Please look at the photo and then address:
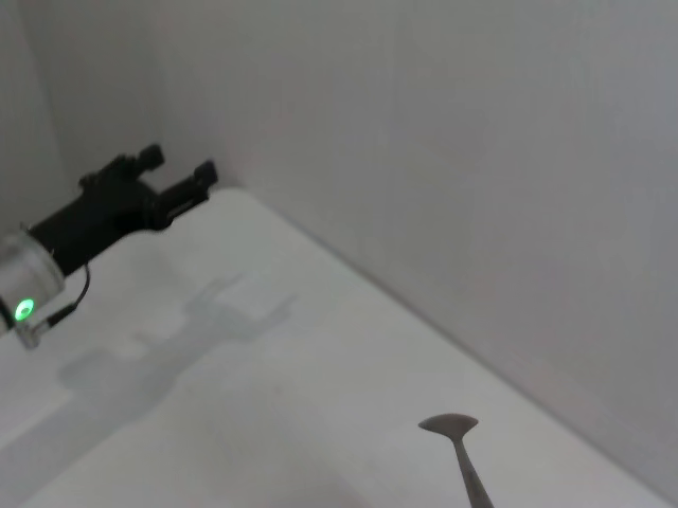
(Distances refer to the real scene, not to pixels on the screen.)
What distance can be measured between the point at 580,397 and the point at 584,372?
0.031 meters

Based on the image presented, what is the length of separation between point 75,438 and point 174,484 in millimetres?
97

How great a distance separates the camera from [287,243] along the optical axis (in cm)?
75.7

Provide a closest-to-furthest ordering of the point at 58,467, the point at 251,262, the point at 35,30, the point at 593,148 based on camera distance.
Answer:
the point at 593,148 → the point at 58,467 → the point at 251,262 → the point at 35,30

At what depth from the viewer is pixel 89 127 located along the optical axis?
1149mm

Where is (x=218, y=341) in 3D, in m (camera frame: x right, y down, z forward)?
(-0.123, 0.083, 0.621)

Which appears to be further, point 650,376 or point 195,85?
point 195,85

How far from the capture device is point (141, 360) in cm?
59.7

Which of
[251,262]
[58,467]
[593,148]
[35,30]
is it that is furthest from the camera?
[35,30]

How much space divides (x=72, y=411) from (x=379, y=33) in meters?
0.404

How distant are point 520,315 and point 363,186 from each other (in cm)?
19.7

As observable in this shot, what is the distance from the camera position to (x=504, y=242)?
504 millimetres

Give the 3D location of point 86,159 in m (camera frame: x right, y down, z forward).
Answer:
(-0.484, -0.180, 1.204)

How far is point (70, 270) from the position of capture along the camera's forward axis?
0.439 metres

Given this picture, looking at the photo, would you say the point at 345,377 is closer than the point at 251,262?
Yes

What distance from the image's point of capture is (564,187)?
0.434 metres

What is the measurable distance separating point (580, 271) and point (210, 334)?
350 mm

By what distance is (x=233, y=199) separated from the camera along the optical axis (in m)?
0.832

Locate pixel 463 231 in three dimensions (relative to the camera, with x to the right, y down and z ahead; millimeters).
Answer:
(99, -20, 539)

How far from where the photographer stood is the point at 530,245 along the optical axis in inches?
18.98

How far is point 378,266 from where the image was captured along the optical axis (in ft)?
2.216

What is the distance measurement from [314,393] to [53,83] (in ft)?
2.947

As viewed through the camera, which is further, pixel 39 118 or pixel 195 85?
pixel 39 118
